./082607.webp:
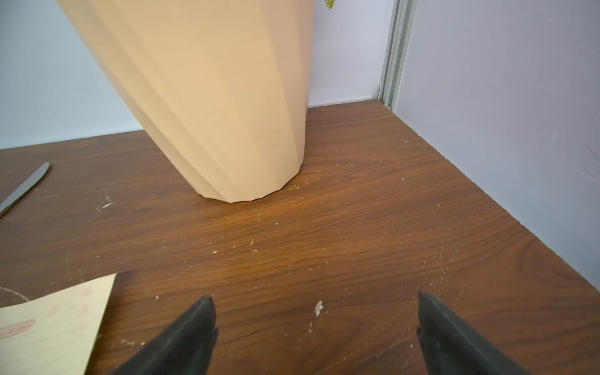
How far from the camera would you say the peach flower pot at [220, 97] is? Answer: 17.0cm
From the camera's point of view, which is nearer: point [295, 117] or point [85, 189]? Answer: point [295, 117]
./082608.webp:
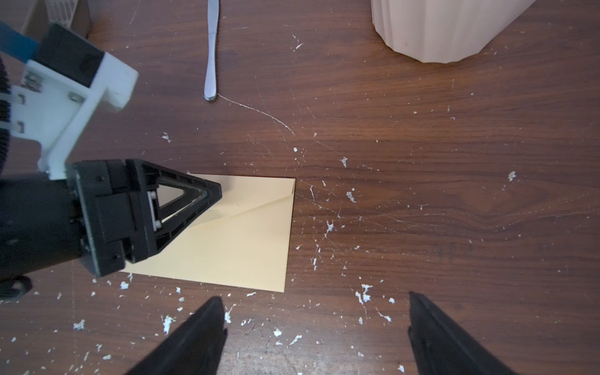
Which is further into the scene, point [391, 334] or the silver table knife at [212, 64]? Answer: the silver table knife at [212, 64]
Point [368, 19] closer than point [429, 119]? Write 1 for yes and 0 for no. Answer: 0
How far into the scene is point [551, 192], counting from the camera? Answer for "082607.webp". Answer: 25.8cm
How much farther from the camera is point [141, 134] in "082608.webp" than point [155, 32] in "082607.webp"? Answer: 17.7cm
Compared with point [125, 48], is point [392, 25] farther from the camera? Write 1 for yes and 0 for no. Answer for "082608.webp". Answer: 0
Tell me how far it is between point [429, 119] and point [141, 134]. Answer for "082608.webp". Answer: 40.2cm
